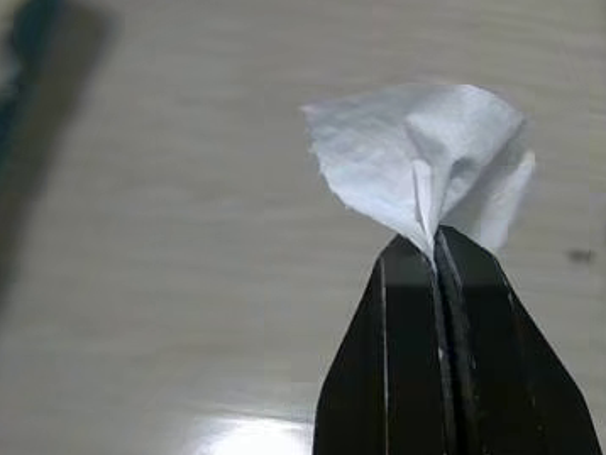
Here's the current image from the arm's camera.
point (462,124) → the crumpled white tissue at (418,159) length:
1.2 cm
